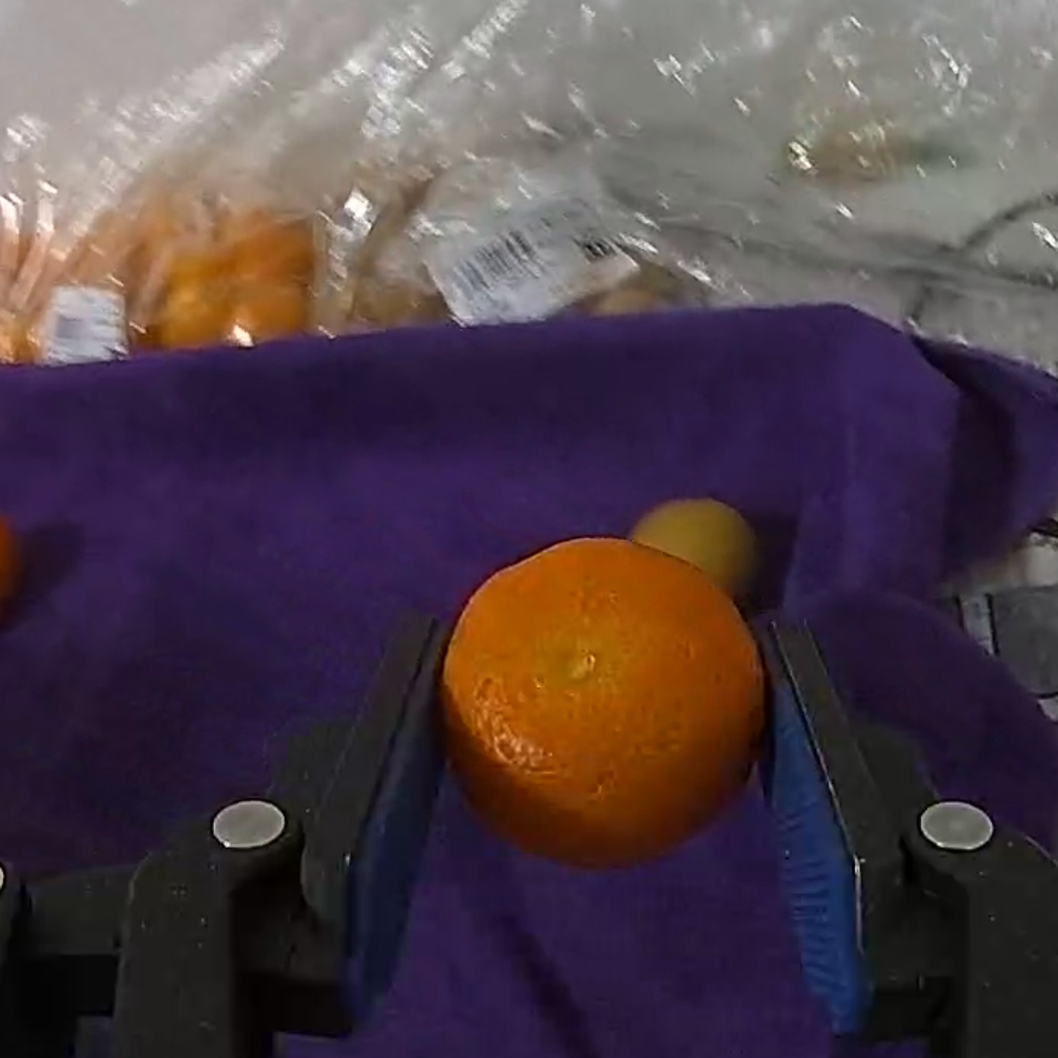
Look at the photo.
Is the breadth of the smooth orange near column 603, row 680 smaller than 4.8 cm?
yes
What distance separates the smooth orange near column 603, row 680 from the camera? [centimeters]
10.0
